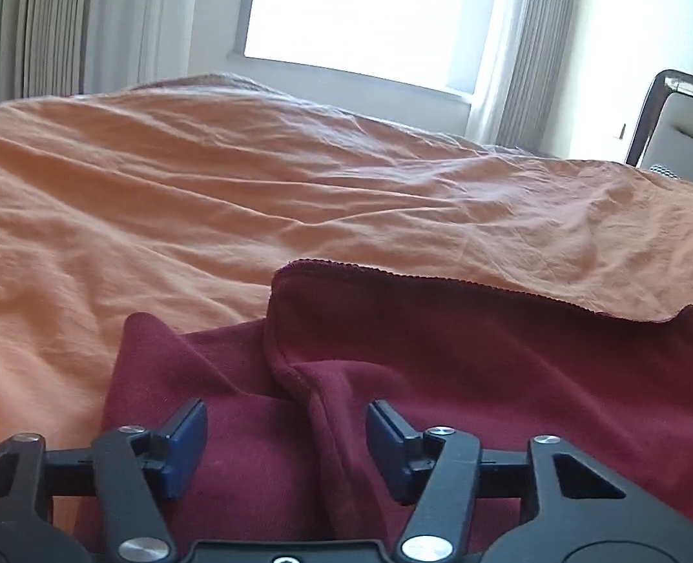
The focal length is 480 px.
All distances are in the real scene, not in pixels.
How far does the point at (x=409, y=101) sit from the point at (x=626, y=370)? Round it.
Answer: about 9 feet
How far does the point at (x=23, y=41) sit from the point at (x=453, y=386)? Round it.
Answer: about 9 feet
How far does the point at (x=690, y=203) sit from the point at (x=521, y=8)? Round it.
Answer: about 7 feet
